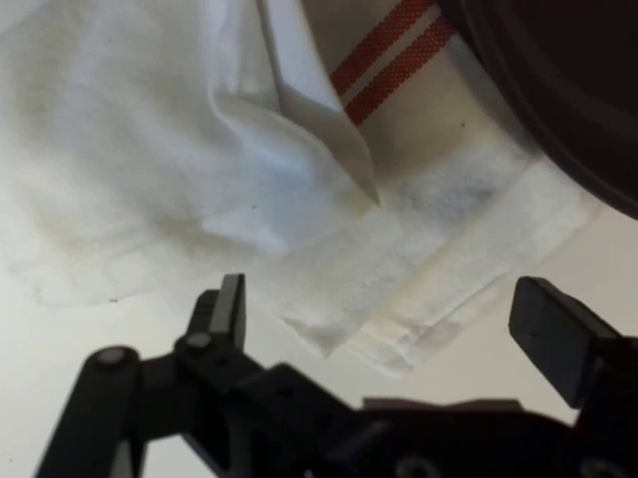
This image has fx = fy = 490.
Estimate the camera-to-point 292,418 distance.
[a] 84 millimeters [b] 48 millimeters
a
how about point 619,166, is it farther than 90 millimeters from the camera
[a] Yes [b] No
a
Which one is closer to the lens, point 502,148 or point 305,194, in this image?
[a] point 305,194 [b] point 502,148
a
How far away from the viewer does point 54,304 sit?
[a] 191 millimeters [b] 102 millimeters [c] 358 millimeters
a
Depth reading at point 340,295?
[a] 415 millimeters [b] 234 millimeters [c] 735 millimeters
b
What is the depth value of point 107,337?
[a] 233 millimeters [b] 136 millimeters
a
